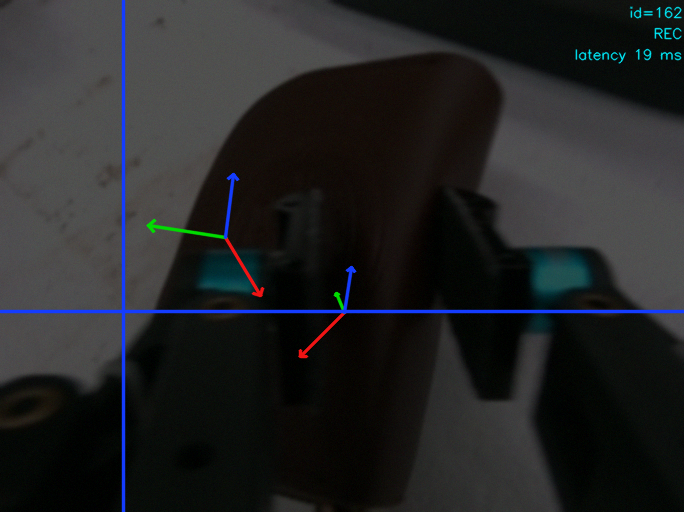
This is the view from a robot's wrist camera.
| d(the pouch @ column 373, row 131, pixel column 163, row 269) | 103 mm |
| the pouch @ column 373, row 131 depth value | 117 mm |
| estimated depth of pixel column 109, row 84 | 259 mm |
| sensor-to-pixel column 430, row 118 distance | 117 mm |
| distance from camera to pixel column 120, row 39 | 283 mm |
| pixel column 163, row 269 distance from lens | 180 mm |
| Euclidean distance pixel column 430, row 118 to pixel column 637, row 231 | 74 mm |
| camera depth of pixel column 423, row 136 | 113 mm |
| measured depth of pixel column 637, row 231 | 142 mm |
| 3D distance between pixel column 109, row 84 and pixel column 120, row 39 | 42 mm |
